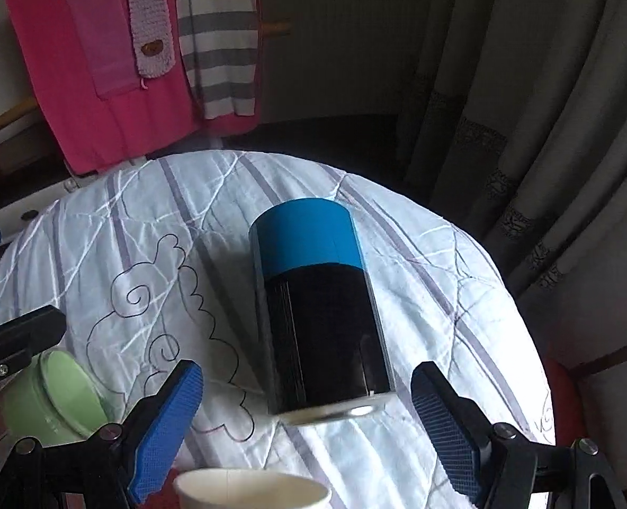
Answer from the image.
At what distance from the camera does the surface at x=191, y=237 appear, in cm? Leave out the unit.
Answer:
23.3
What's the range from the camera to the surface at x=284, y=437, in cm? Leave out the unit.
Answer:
16.0
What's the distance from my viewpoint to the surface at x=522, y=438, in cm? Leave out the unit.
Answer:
6.3
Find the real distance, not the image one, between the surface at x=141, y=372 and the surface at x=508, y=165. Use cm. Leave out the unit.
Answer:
74.0
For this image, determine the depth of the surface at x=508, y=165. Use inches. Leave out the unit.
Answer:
24.0
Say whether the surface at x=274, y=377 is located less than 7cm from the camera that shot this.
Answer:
no
